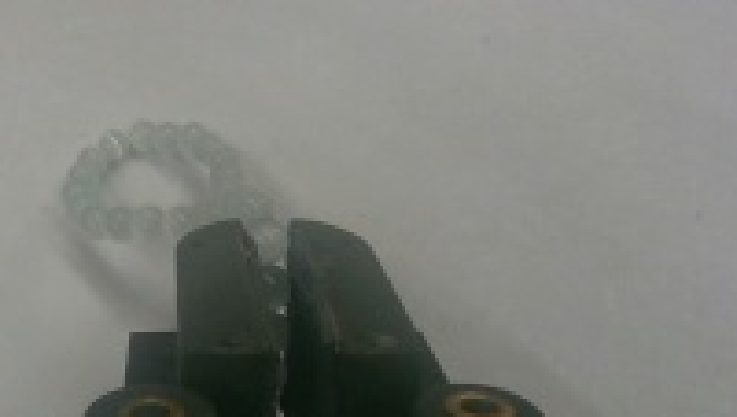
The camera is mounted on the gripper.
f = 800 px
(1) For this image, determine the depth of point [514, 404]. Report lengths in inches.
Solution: Maybe 3.1 in.
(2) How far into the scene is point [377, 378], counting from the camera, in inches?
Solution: The depth is 3.1 in.
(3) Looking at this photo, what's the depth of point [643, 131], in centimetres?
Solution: Depth: 17.1 cm.
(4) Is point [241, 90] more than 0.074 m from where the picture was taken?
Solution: Yep
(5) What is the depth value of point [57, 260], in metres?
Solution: It's about 0.141 m away.
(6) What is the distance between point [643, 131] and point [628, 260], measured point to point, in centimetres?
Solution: 2.9 cm
